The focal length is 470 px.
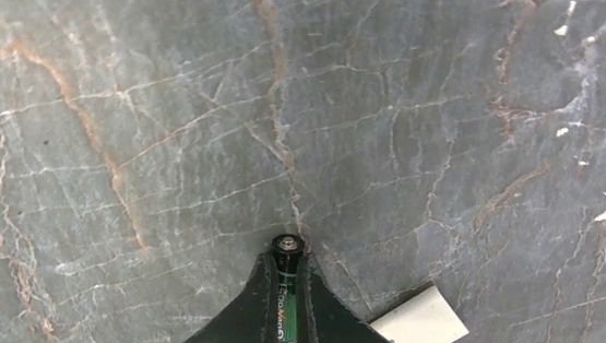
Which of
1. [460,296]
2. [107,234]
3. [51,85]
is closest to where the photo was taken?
[51,85]

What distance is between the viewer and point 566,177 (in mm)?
155

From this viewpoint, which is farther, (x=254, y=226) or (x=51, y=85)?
(x=254, y=226)

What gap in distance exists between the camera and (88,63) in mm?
116

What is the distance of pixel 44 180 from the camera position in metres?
0.127

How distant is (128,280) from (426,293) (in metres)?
0.100

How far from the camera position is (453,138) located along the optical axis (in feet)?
0.466

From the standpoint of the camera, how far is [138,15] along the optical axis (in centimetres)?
11.3

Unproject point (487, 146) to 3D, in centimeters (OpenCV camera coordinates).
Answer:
(5.6, -0.7, 14.5)

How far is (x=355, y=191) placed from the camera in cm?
14.5

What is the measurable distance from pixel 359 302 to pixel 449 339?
0.128 feet

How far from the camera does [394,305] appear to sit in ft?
0.554

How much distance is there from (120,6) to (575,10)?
0.117 meters

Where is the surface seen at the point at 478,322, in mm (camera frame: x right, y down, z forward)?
(68, 59, 180)

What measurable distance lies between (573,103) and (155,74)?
120 millimetres

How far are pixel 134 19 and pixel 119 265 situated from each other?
0.073 metres

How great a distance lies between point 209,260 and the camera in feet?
0.482

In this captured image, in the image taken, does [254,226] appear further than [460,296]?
No

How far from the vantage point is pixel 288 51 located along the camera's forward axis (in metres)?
0.123

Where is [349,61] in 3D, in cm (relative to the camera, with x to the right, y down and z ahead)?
(1.2, -2.9, 12.7)

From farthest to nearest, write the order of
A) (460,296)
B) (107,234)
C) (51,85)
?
(460,296)
(107,234)
(51,85)

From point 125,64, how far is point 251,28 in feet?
0.107

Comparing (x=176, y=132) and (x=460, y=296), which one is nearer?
(x=176, y=132)
